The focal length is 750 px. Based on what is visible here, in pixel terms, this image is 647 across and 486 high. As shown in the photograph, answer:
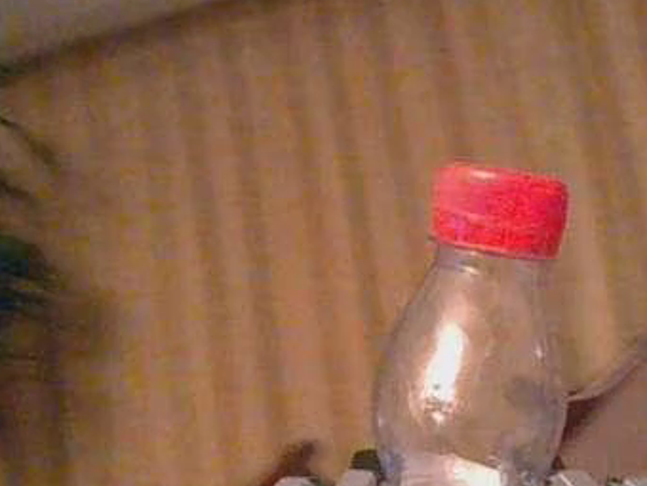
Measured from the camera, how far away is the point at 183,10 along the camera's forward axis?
2648 millimetres

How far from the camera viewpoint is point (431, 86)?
234.7 cm

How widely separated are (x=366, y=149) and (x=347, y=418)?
0.857 m

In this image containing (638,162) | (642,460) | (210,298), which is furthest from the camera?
(210,298)

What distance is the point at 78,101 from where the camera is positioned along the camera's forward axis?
281.0 cm

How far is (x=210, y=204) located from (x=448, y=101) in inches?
34.01

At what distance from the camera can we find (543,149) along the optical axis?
86.64 inches

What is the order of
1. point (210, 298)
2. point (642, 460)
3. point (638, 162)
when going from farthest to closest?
point (210, 298)
point (638, 162)
point (642, 460)

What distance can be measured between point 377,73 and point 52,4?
3.337ft

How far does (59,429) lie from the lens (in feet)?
8.835

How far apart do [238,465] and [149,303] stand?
631mm

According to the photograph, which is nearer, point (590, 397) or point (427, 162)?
point (590, 397)

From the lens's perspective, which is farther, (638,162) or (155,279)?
(155,279)

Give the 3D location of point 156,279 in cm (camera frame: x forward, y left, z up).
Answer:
(262.3, 56.0, -12.7)

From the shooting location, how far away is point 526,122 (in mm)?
2229

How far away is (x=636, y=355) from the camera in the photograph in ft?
5.109

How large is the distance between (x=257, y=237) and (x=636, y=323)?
122.5 centimetres

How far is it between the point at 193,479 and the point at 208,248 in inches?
30.50

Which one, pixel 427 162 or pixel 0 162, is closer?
pixel 427 162

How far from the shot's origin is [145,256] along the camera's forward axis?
264.7 centimetres

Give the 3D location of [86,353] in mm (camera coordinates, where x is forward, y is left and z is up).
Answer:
(2689, 819, -390)

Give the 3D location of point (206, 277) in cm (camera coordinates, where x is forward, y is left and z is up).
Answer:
(255.8, 38.5, -11.8)

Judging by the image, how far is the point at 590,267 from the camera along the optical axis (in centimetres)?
211.0
